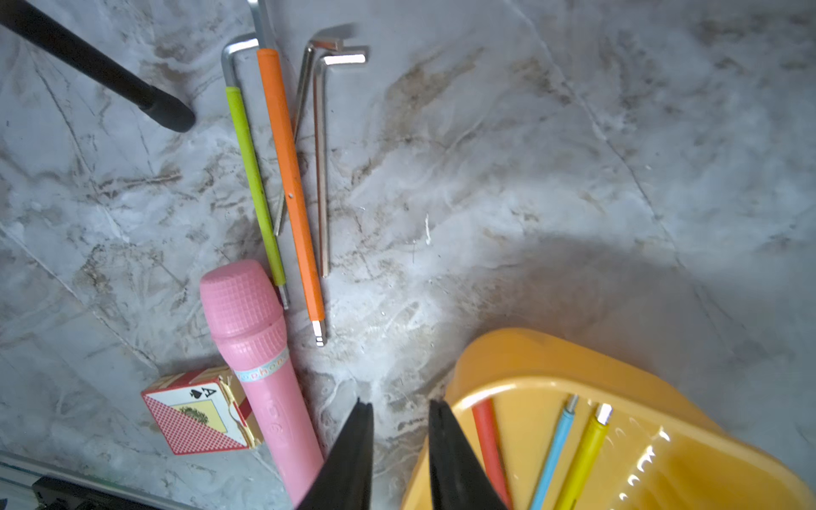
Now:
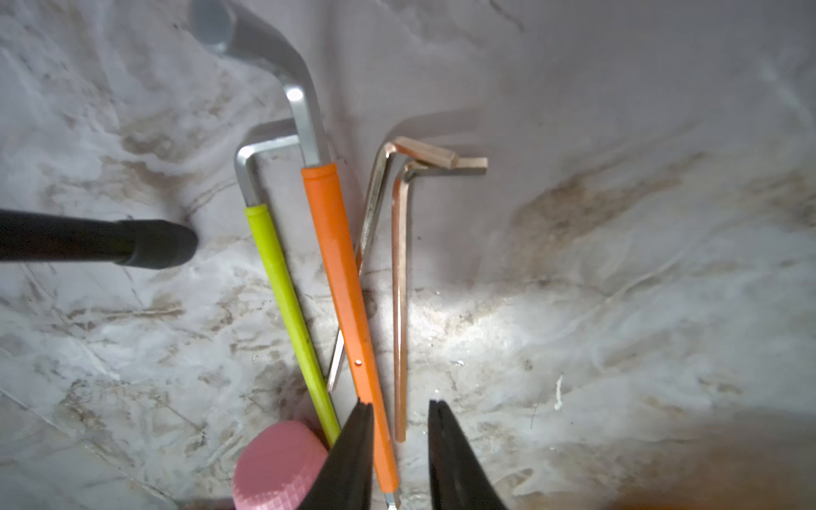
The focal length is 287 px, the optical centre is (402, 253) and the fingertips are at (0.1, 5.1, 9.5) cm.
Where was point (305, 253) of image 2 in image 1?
[263, 125]
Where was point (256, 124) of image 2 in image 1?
[236, 35]
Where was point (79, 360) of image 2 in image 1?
[101, 226]
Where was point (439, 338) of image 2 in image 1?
[348, 188]
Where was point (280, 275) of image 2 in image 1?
[246, 142]
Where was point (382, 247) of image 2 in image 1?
[309, 118]
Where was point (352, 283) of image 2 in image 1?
[288, 138]
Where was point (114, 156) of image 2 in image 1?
[148, 60]
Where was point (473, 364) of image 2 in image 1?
[371, 208]
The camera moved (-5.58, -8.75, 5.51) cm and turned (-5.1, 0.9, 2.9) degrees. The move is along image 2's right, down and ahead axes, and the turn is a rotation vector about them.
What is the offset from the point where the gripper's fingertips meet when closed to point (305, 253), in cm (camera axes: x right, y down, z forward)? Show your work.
Same point in image 1: (263, 125)
Lens distortion: small, but non-square pixels can throw off triangulation
Depth ≈ 11.9 cm
Right of the camera = (x − centre x) × depth / focal length = (305 − 402) × 11.9 / 287 = -4.0 cm
Down from the camera = (y − centre y) × depth / focal length = (253 − 253) × 11.9 / 287 = 0.0 cm
From the fingertips = (right, down, depth) − fingertips = (-4.0, 0.0, 11.9) − (0.1, 5.1, 9.5) = (-4.1, -5.1, 2.4) cm
Between the fingers? no
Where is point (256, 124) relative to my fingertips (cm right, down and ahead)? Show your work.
Same point in image 1: (236, 35)
Lens distortion: small, but non-square pixels can throw off triangulation
Depth ≈ 10.4 cm
Right of the camera ≈ -5.3 cm
Down from the camera ≈ -4.4 cm
From the fingertips = (right, down, depth) − fingertips = (-5.3, -4.4, 10.4) − (0.1, 5.1, 9.5) = (-5.4, -9.5, 0.9) cm
Between the fingers? no
